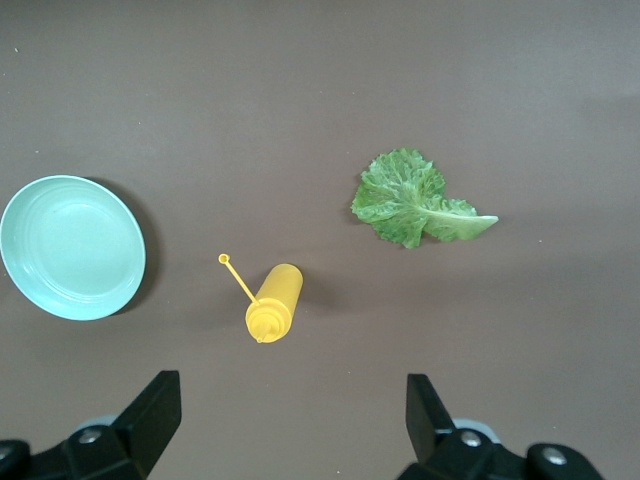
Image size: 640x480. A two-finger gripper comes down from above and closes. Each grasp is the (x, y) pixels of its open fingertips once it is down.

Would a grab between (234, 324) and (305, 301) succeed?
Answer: Yes

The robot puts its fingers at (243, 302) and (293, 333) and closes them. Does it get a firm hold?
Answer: Yes

